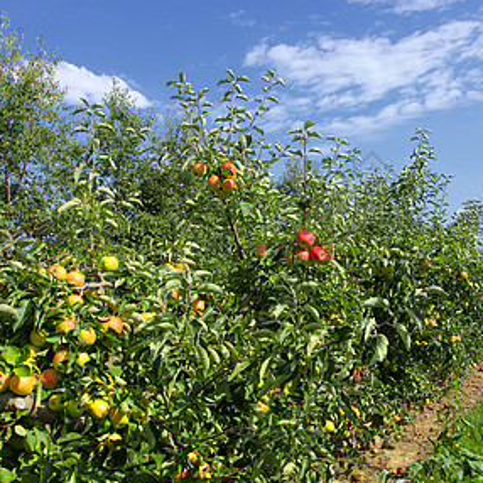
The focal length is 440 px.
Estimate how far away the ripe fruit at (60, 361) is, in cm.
154.6
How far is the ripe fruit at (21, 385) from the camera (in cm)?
145.9
